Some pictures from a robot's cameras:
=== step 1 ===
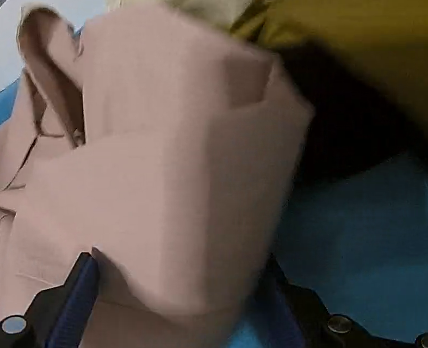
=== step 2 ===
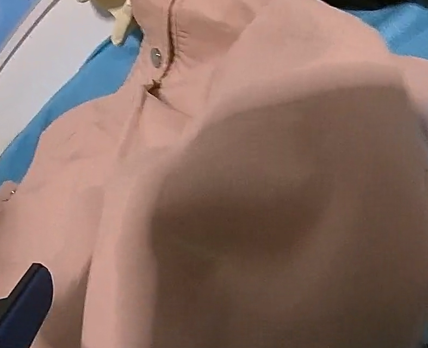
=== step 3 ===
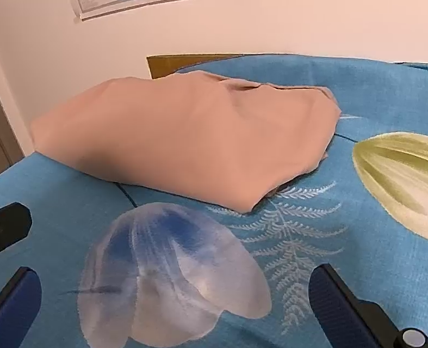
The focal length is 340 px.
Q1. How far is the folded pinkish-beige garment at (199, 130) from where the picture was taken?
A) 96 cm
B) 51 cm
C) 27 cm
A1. C

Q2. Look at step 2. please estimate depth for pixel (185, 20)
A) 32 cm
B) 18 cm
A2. B

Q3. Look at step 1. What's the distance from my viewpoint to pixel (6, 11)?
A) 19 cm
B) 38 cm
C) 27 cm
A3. C

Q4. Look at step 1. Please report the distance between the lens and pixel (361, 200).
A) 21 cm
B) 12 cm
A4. B

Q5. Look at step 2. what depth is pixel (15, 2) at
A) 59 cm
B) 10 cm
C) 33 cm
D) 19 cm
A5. C

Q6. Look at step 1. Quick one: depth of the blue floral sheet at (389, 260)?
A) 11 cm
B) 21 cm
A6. A

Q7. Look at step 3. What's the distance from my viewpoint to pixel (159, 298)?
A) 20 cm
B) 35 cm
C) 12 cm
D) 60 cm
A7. A

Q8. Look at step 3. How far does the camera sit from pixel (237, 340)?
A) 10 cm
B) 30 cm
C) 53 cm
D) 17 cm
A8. D

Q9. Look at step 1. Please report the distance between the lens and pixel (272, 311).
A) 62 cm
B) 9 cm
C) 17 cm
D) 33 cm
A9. B

